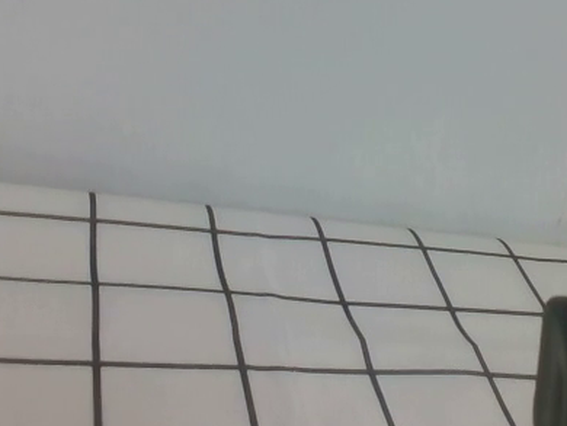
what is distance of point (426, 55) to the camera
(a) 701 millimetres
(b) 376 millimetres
(b)

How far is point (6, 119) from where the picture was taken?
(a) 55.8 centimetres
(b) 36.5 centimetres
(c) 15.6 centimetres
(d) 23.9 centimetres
(b)

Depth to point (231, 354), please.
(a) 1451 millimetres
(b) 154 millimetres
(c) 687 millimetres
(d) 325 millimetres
(d)

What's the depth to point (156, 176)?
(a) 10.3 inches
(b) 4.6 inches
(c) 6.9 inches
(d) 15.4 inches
(d)

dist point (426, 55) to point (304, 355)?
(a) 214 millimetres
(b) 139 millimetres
(b)

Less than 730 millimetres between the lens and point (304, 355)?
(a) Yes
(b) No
(a)

